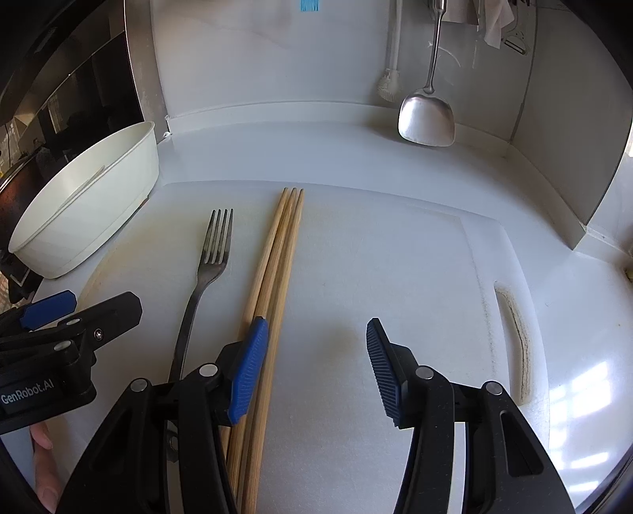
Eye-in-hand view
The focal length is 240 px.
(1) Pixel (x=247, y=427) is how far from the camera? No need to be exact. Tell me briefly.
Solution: That's 10 cm.
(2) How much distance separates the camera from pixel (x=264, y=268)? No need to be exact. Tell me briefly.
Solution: I'd estimate 16 cm.
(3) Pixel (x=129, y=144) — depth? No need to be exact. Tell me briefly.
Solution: It's roughly 29 cm from the lens.
